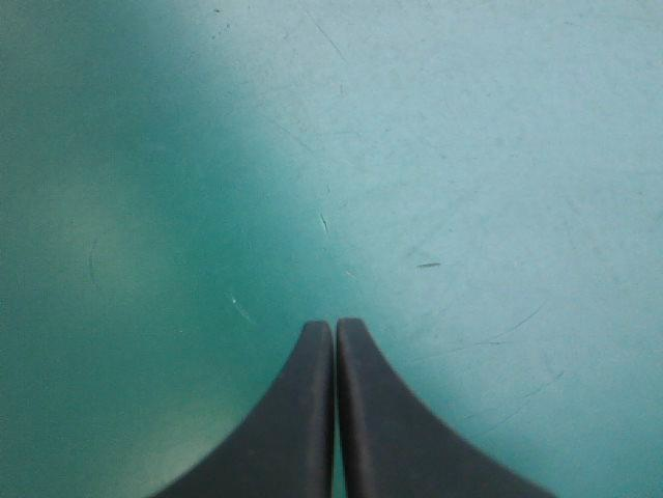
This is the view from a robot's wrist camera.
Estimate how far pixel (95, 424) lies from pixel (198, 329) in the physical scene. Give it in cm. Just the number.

5.8

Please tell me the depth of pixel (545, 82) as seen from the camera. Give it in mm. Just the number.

242

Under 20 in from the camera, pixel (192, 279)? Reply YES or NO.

YES

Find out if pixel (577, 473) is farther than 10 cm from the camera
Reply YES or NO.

YES

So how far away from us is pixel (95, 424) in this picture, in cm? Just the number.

22.2

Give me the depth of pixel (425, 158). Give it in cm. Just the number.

23.9

